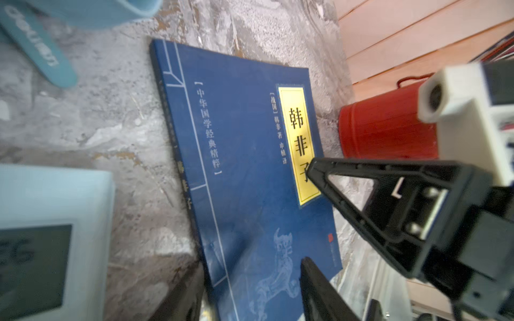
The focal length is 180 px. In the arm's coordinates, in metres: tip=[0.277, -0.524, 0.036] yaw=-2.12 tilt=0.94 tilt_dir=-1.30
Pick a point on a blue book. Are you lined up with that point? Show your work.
Blue book: pixel (238, 105)
Where the gripper would land if lowered straight down: (235, 263)
Error right in the image ≈ -0.002 m
Error up in the image ≈ 0.089 m
Image right, in the arm's axes = (cos(yaw), sin(yaw)) = (cos(-2.12), sin(-2.12)) = (-0.522, -0.853)
Image up, in the arm's axes = (-sin(yaw), cos(yaw)) = (0.853, -0.522)
Move = error right × image right + error up × image up = -0.002 × (-0.522, -0.853) + 0.089 × (0.853, -0.522) = (0.077, -0.045) m
Target = tip + move = (0.277, -0.524) + (0.077, -0.045) = (0.354, -0.569) m
Length of the move = √(0.077² + (-0.045)²) = 0.089 m
Lined up (within 0.02 m)? 0.089 ≥ 0.02, so no
